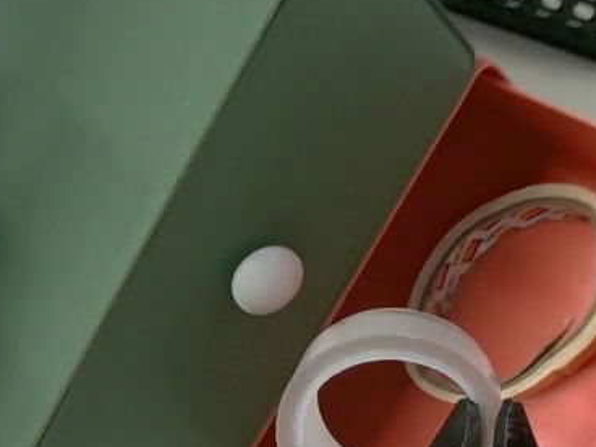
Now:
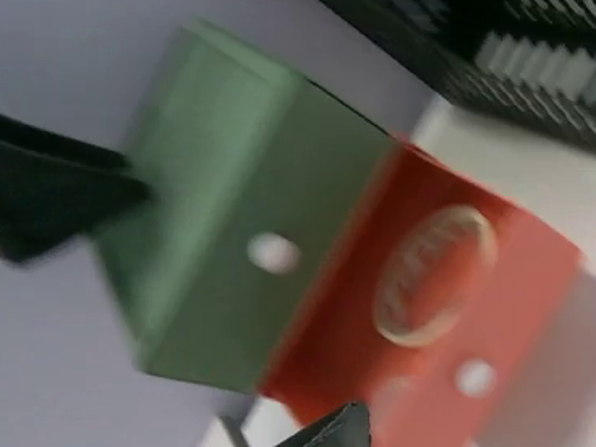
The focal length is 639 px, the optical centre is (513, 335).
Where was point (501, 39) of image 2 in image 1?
out of view
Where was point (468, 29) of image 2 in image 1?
out of view
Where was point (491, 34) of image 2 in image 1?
out of view
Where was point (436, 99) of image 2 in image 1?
out of view
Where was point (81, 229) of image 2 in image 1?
out of view
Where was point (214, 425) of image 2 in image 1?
out of view
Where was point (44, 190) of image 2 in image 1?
out of view
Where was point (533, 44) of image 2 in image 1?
out of view
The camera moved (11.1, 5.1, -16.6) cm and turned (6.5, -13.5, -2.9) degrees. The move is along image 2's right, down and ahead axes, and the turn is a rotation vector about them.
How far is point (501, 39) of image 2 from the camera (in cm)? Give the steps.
Same point in image 1: out of view, so can't triangulate
Depth by eye ≈ 59.1 cm
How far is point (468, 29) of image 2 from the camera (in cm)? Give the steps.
Same point in image 1: out of view, so can't triangulate
Depth by eye ≈ 58.6 cm
